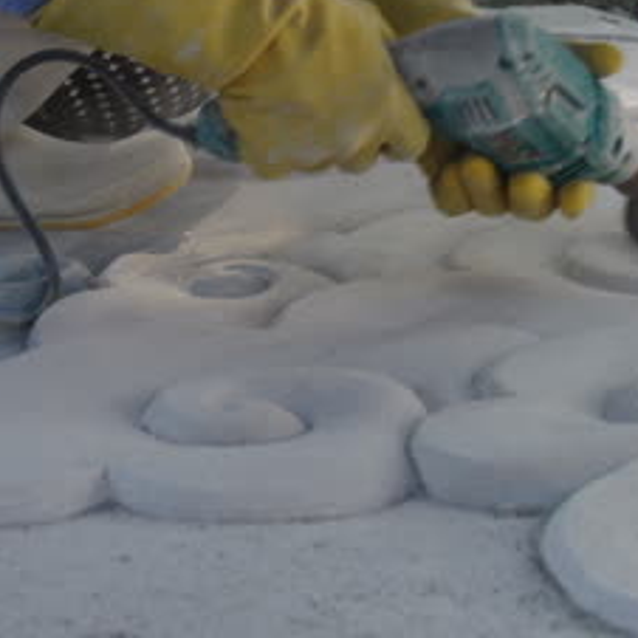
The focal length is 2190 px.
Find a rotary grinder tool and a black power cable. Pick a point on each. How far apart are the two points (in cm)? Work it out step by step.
Rotary grinder tool: pixel (557, 125), depth ≈ 131.0 cm
Black power cable: pixel (9, 179), depth ≈ 140.3 cm
Offset across the image ≈ 35.0 cm
Depth offset = 140.3 - 131.0 = 9.3 cm
Total distance = √(offset across the image² + depth offset²) = √(35.0² + 9.3²) = 36.2 cm
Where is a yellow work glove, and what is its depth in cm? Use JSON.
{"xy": [416, 7], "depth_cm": 148.5}
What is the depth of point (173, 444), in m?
1.195
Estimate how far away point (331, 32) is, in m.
1.273
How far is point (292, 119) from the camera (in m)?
1.280
